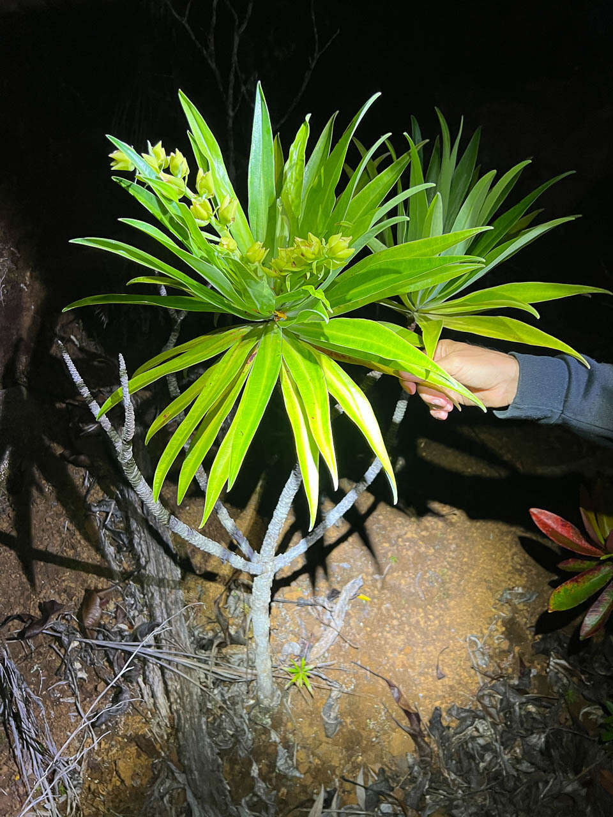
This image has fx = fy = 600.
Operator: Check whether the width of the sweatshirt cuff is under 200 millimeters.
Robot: yes
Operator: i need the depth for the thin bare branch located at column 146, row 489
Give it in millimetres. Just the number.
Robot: 597
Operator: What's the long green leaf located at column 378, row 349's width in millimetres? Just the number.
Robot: 36
